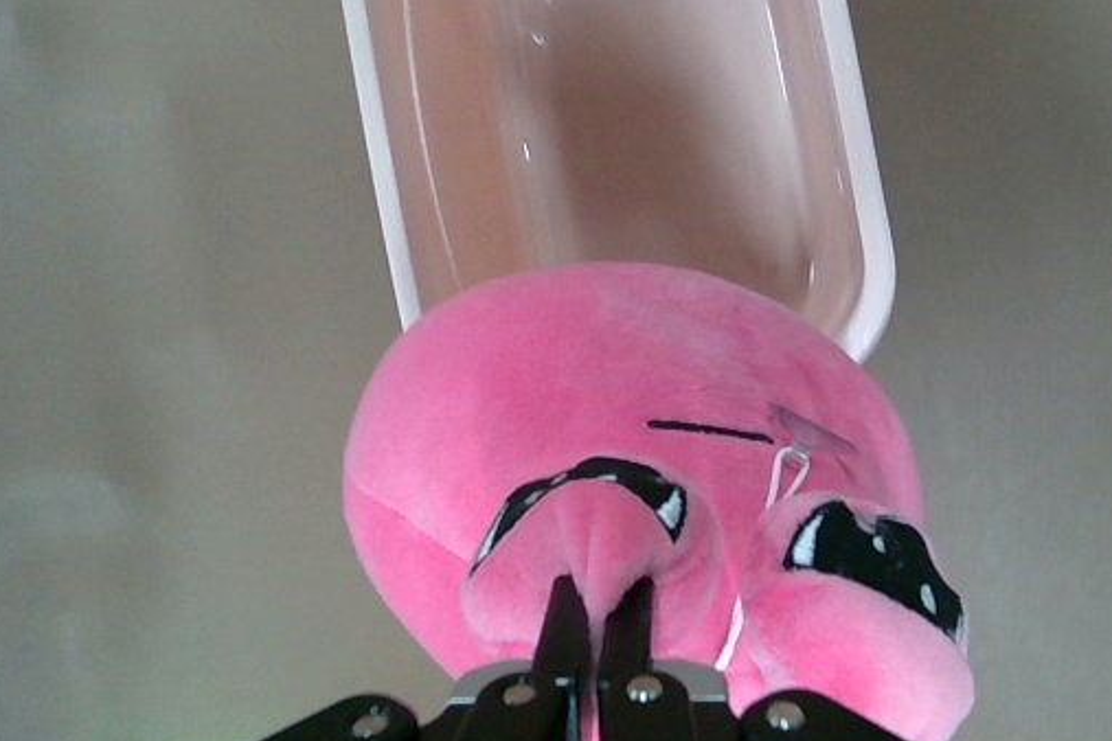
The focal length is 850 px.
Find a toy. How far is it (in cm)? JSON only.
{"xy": [606, 426], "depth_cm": 21.6}
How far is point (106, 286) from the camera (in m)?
0.614
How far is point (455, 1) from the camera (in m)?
0.525
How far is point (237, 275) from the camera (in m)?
0.595
